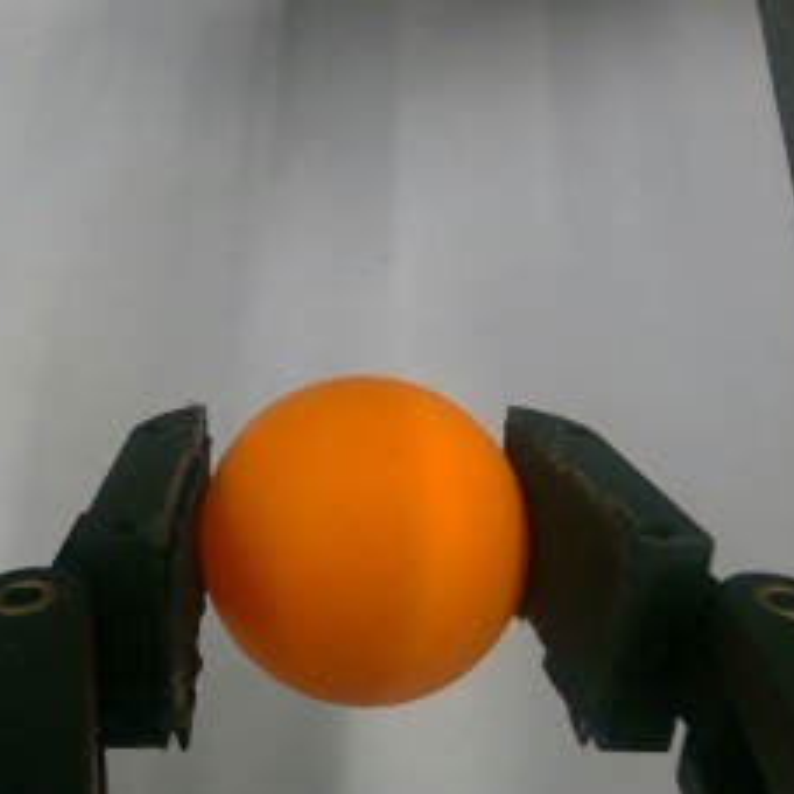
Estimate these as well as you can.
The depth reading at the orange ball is 80 mm.
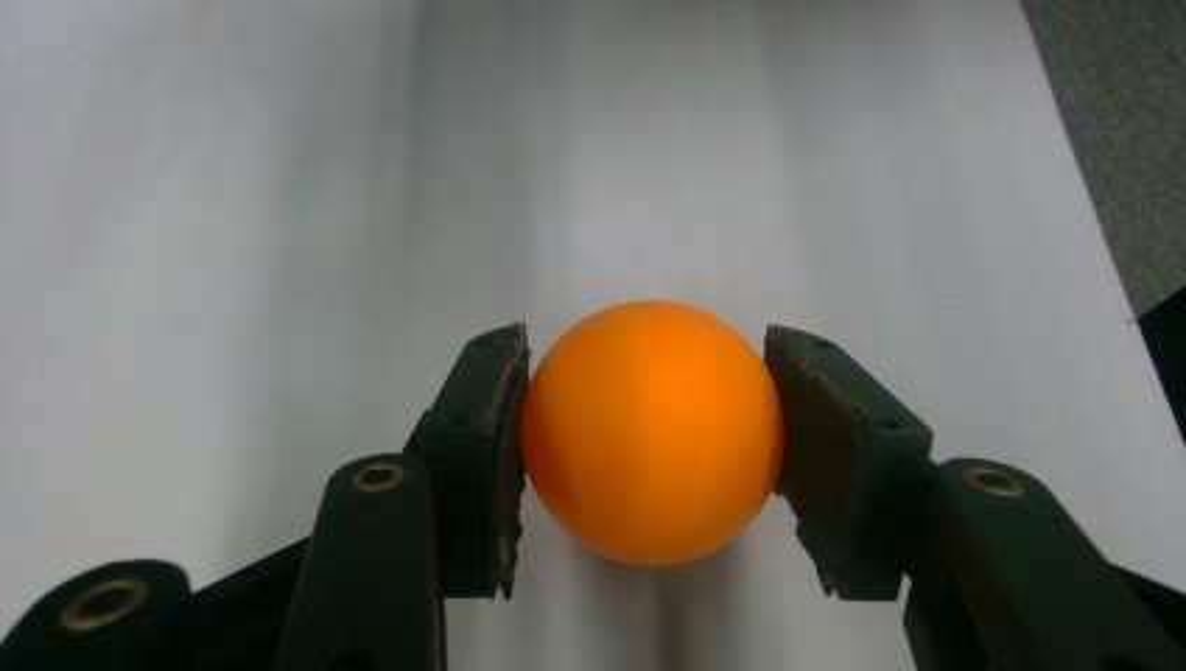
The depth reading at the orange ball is 74 mm.
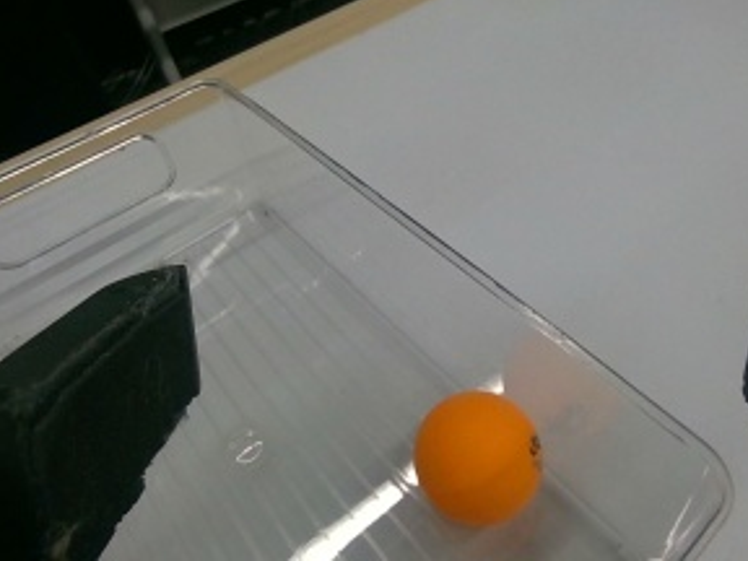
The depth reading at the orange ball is 164 mm.
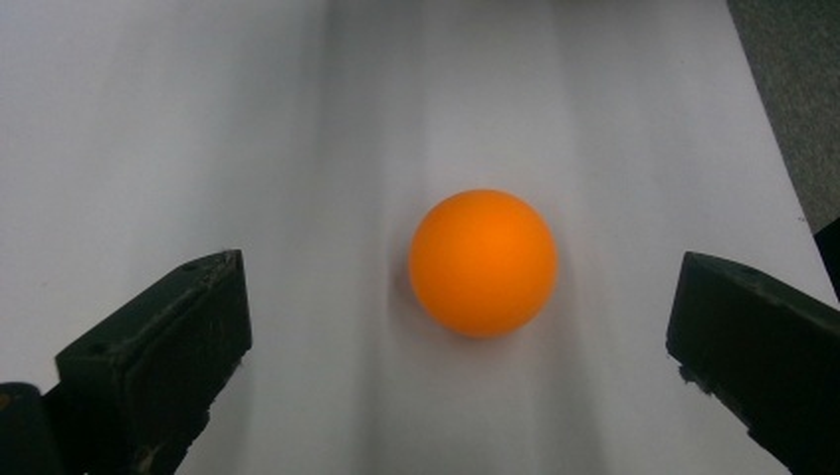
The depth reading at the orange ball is 104 mm.
